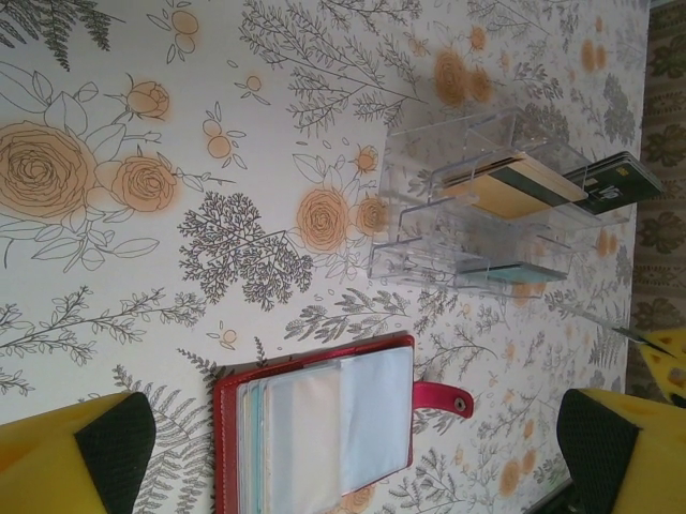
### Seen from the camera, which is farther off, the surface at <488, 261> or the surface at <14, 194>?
the surface at <488, 261>

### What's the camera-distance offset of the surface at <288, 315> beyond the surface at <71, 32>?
7.7 centimetres

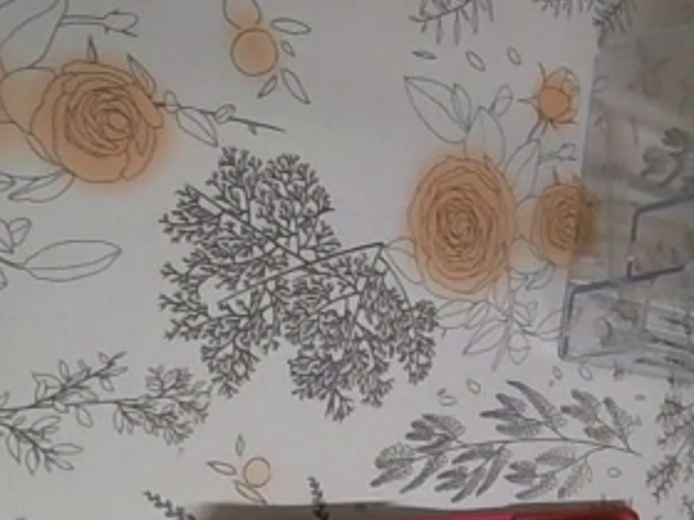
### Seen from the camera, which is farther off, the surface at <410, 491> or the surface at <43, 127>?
the surface at <410, 491>

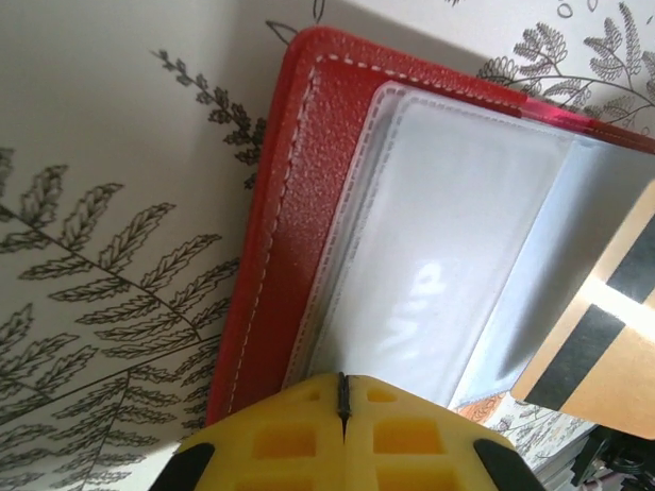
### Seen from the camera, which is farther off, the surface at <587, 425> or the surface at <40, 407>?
the surface at <587, 425>

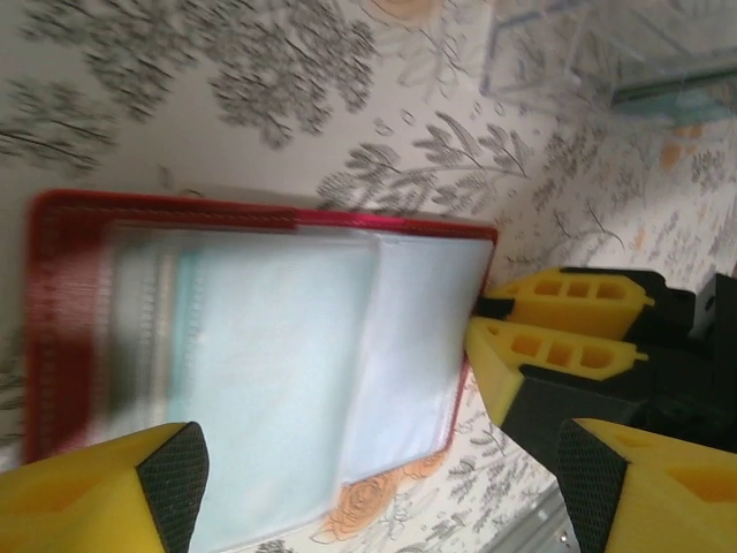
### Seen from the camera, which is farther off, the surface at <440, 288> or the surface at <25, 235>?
the surface at <440, 288>

